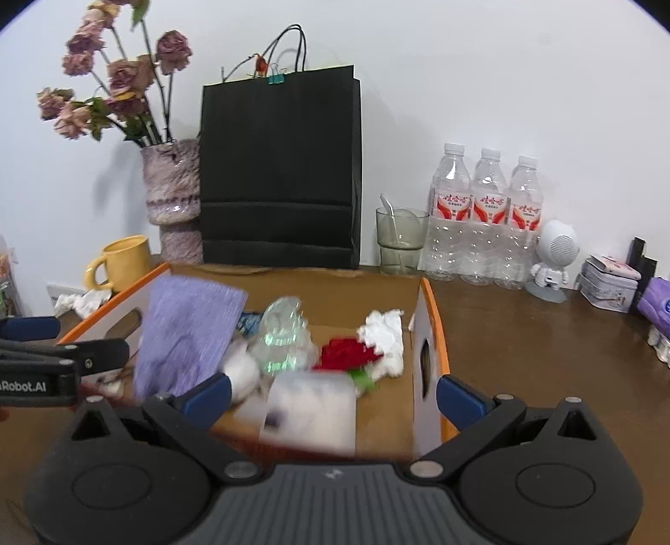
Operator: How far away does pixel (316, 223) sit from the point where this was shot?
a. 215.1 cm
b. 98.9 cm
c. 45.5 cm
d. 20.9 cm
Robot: c.
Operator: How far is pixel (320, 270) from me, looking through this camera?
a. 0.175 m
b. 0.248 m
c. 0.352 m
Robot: c.
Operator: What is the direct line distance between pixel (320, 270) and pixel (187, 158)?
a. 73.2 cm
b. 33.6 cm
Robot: b.
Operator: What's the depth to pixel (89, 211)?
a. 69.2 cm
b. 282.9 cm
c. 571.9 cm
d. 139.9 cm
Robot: a.
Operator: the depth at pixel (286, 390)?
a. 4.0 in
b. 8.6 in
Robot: b.
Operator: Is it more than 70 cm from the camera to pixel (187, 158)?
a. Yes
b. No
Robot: b.
